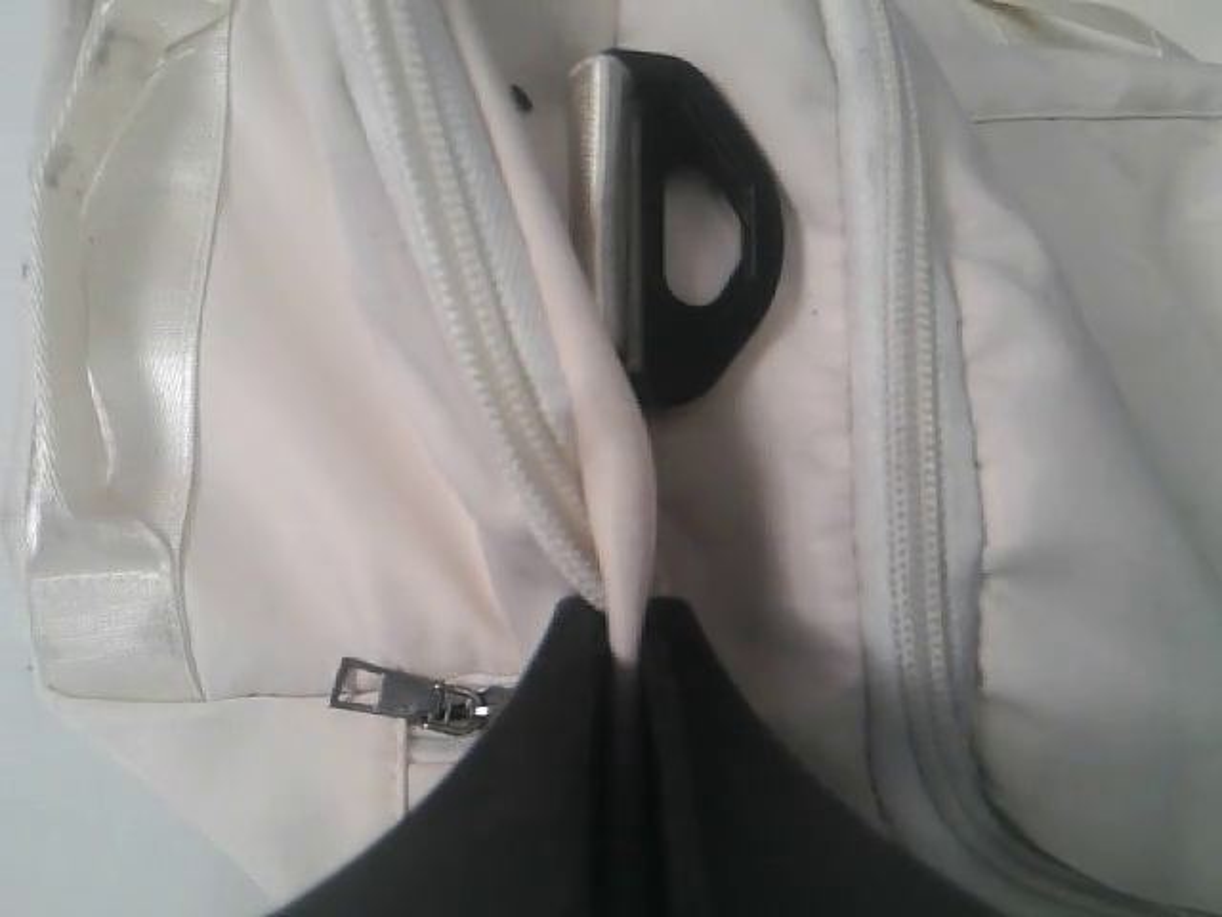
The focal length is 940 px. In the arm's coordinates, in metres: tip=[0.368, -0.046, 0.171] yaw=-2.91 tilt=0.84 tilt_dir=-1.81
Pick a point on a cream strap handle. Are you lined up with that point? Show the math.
Cream strap handle: at (1138, 33)
Going straight down, the gripper lands at: (406, 713)
Error right in the image ~ 0.228 m
Error up in the image ~ 0.233 m
Image right, in the arm's axes = (cos(yaw), sin(yaw)) = (cos(-2.91), sin(-2.91)) = (-0.973, -0.230)
Image up, in the arm's axes = (-sin(yaw), cos(yaw)) = (0.230, -0.973)
Move = error right * image right + error up * image up = 0.228 * (-0.973, -0.230) + 0.233 * (0.230, -0.973) = (-0.168, -0.279) m
Target = tip + move = (0.368, -0.046) + (-0.168, -0.279) = (0.200, -0.325) m
Distance to move = sqrt((-0.168)**2 + (-0.279)**2) = 0.326 m
Lined up (within 0.02 m)? 0.326 >= 0.02, so no
